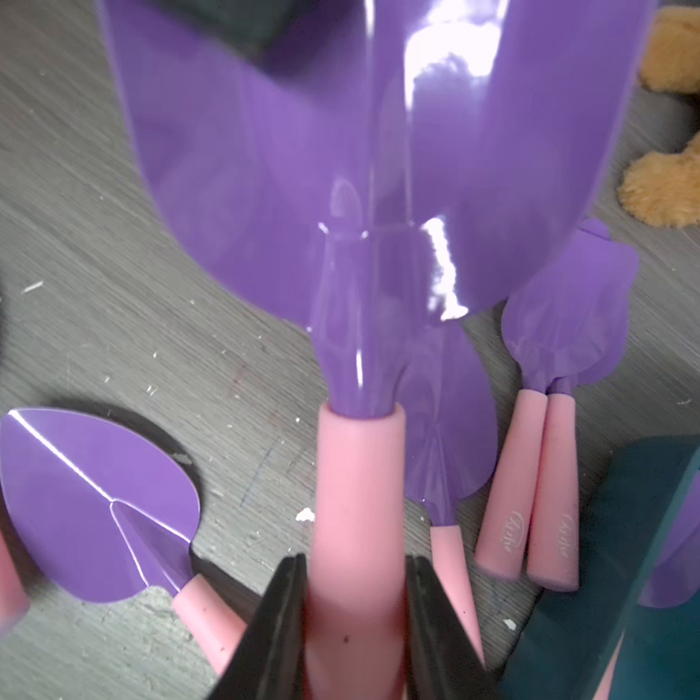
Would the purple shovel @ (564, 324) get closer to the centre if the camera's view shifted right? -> Yes.
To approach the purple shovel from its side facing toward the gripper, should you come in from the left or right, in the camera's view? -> Left.
